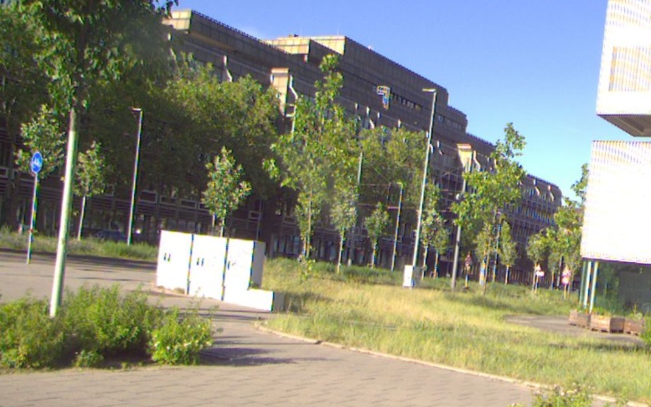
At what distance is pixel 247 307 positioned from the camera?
19.2 metres

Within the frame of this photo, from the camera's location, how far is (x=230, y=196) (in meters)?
44.4

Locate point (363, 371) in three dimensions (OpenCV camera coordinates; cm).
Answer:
(44, 187, 956)

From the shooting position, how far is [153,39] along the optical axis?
979cm

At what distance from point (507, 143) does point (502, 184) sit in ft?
6.05

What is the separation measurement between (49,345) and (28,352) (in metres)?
0.19

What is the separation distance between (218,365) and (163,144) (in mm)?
65043

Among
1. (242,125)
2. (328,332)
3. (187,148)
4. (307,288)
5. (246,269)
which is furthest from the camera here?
(242,125)

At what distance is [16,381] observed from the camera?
24.9 feet

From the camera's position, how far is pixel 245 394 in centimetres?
763

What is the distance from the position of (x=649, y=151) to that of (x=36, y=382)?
3000cm

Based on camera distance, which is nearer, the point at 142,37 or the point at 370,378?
the point at 370,378

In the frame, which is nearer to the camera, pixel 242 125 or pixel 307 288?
pixel 307 288

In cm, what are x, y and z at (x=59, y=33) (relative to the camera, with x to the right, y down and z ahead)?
(-268, -167, 970)

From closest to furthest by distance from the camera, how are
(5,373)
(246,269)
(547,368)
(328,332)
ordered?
(5,373), (547,368), (328,332), (246,269)

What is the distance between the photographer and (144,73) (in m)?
9.90

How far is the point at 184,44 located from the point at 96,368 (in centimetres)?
372

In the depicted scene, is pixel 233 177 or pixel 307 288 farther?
pixel 233 177

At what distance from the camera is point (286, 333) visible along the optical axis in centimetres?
1281

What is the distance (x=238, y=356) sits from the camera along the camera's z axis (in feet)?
33.2

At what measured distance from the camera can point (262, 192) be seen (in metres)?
81.8

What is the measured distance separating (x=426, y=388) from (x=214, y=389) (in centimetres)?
230

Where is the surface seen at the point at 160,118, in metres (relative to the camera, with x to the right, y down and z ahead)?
(-12.99, -6.52, 73.64)
